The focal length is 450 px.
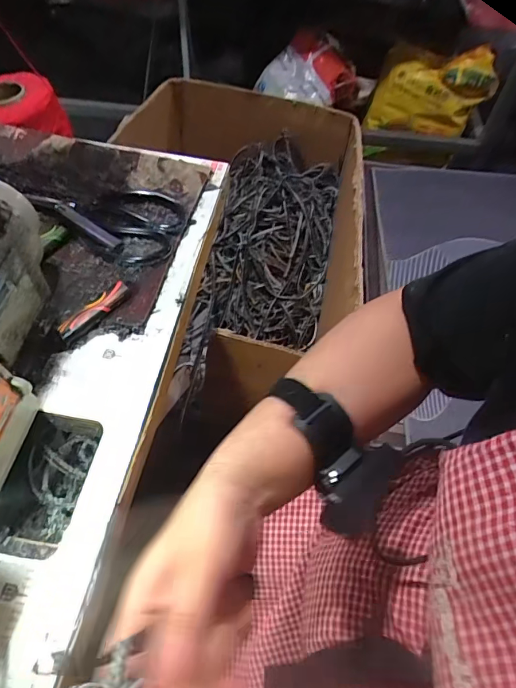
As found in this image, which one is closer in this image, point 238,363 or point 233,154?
point 238,363

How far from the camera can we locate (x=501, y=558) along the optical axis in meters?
0.220

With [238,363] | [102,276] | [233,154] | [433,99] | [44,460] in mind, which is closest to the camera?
[44,460]

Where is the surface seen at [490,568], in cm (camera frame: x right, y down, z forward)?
(11.6, 11.2, 22.5)

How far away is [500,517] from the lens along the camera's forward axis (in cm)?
23.0

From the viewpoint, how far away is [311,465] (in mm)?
296

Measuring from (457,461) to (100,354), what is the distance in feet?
1.045

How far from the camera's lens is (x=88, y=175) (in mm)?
558

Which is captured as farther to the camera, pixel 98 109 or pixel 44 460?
pixel 98 109

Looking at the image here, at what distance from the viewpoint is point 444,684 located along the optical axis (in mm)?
237

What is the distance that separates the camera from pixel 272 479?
280 millimetres

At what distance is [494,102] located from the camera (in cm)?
147.7

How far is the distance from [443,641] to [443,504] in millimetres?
71

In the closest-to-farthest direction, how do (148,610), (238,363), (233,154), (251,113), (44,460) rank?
(148,610) < (44,460) < (238,363) < (251,113) < (233,154)

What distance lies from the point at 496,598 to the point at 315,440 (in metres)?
0.127

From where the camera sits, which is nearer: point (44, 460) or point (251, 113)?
point (44, 460)

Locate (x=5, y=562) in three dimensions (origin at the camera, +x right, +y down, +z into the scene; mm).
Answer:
(-181, 157, 323)

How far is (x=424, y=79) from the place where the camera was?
4.735ft

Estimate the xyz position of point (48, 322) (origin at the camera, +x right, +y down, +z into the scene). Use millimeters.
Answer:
(-200, -21, 431)

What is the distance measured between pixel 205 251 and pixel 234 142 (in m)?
0.657

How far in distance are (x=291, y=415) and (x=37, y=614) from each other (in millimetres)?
220

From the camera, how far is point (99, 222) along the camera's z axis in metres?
0.494

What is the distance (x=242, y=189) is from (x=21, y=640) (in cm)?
95.2
